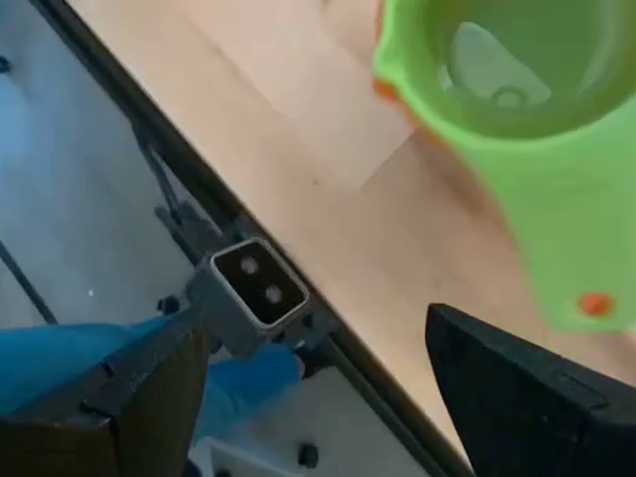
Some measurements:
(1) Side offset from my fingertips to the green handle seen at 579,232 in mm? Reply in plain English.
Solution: Close to 77 mm right.
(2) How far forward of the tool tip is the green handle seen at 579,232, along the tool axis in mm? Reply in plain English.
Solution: Something like 26 mm.
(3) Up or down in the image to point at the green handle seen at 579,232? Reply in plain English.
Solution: Up, in the camera frame.
